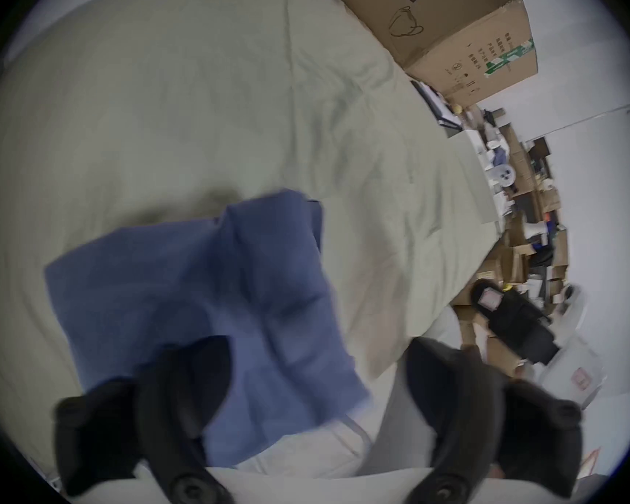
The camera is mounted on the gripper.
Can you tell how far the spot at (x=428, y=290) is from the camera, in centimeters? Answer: About 29.5 centimeters.
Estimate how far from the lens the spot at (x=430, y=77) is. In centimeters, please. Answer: About 45.1 centimeters.
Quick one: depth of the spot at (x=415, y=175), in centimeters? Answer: About 31.8 centimeters.
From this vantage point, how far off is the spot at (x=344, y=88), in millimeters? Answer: About 262 millimeters.
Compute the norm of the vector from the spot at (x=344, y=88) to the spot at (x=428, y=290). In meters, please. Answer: About 0.353 meters.
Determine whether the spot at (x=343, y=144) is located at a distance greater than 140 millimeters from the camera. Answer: Yes.
